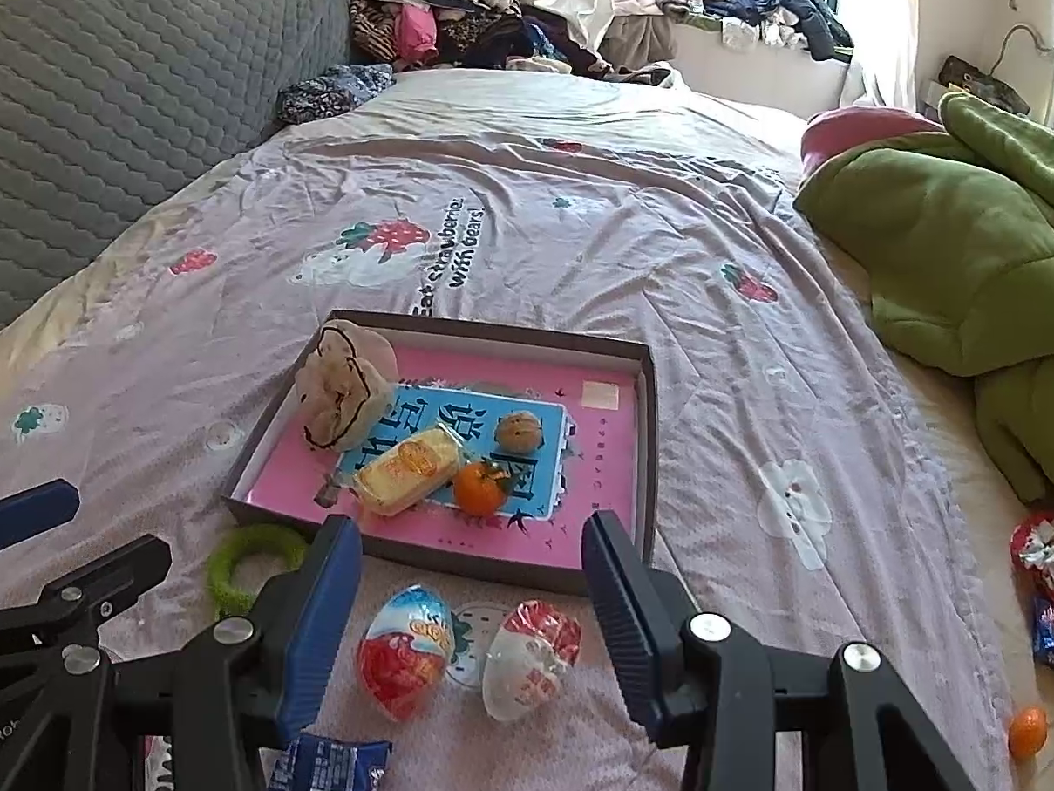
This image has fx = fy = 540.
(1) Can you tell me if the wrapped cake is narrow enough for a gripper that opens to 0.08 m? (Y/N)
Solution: Y
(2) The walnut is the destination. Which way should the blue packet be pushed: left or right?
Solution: Right
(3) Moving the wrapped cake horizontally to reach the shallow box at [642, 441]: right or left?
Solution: Right
